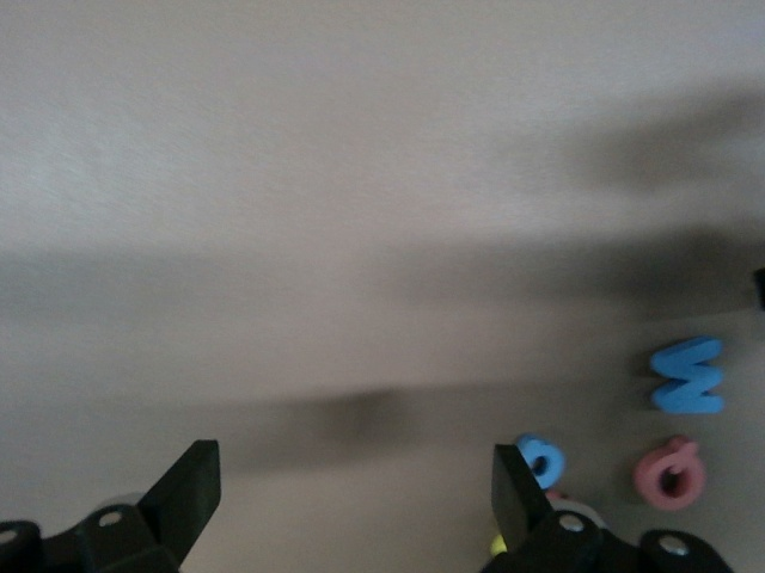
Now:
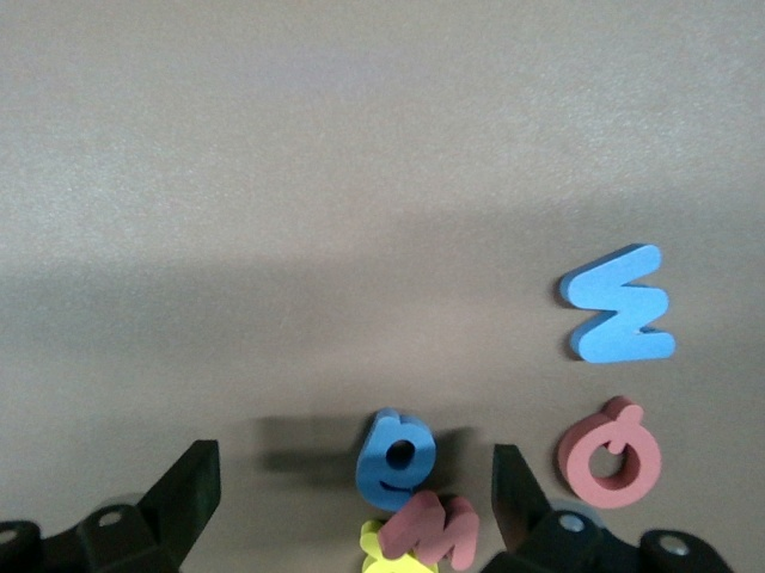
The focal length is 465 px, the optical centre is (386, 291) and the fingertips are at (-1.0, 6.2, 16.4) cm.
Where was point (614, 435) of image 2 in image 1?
[676, 461]
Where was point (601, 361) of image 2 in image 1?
[672, 411]
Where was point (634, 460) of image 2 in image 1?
[687, 479]
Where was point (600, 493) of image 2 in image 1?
[661, 500]
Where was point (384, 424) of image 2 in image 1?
[530, 444]
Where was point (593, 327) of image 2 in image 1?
[668, 389]
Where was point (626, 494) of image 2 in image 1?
[679, 502]
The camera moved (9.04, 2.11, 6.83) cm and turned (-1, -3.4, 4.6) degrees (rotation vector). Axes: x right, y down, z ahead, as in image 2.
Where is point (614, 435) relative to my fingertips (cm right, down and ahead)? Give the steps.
In image 1: (676, 461)
Lens distortion: small
With the camera's turn undone = (676, 461) rotated by (1, 3.4, -4.6) degrees = (727, 433)
Shift in x = 727 − 614 = 113 px
Pixels from centre = 727 − 386 = 341 px
Depth = (focal length × move right − pixels from centre × move ahead) ÷ shift = (465 × 9.04 − 341 × 6.83) ÷ 113 = (4203.6 − 2329.03) ÷ 113 = 1874.57 ÷ 113 = 16.6 cm
Right of the camera = (x − centre x) × depth ÷ focal length = (614 − 386) × 16.6 ÷ 465 = 8.1 cm
Down from the camera = (y − centre y) × depth ÷ focal length = (435 − 291) × 16.6 ÷ 465 = 5.1 cm
Offset = (right, down, depth) − fingertips = (8.1, 5.1, 16.6) − (-1.0, 6.2, 16.4) = (9.1, -1.1, 0.2) cm
Is that point where the fingertips would close? no
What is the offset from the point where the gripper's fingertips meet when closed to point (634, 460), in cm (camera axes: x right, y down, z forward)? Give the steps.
In image 1: (687, 479)
Lens distortion: small
With the camera's turn undone = (687, 479) rotated by (1, 3.4, -4.6) degrees = (740, 451)
Shift in x = 740 − 634 = 106 px
Pixels from centre = 740 − 386 = 354 px
Depth = (focal length × move right − pixels from centre × move ahead) ÷ shift = (465 × 9.04 − 354 × 6.83) ÷ 106 = (4203.6 − 2417.82) ÷ 106 = 1785.78 ÷ 106 = 16.8 cm
Right of the camera ≈ 9.1 cm
Down from the camera ≈ 6.2 cm
Offset = (right, down, depth) − fingertips = (9.1, 6.2, 16.8) − (-1.0, 6.2, 16.4) = (10.1, 0.0, 0.4) cm
Is that point where the fingertips would close? no
